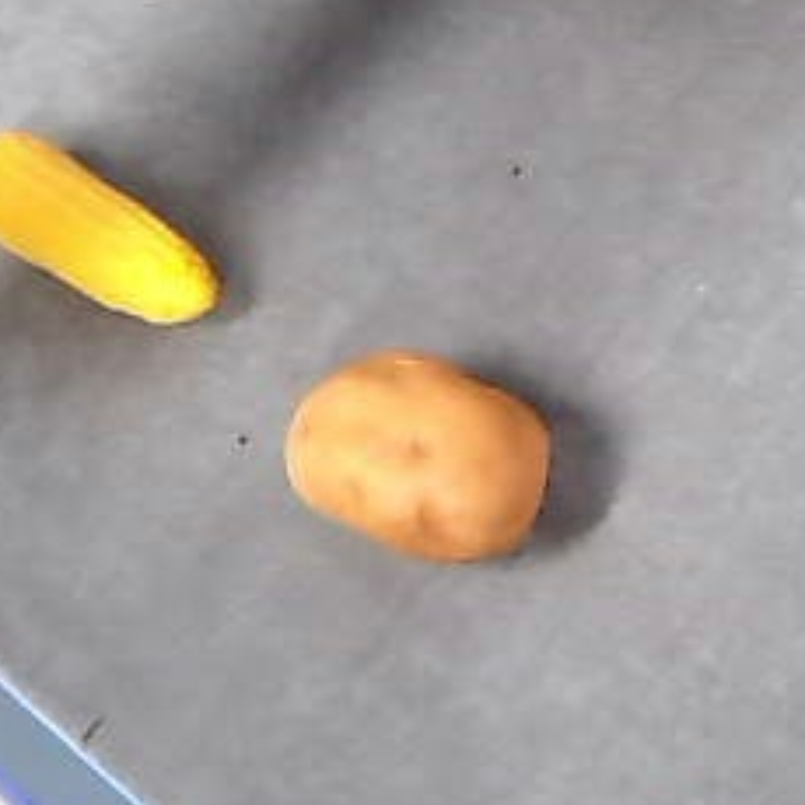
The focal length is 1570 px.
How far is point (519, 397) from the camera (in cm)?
53.6
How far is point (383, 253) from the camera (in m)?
0.58
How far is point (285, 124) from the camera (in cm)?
62.5
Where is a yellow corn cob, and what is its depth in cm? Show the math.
Pixel: (82, 229)
Edges: (63, 281), (117, 187)
Apparent size = √((117 - 63)² + (281 - 187)²) = 108 px
Real size ≈ 4.1 cm
Depth = focal length × real size / apparent size = 1570 × 4.1 / 108 = 59.6 cm
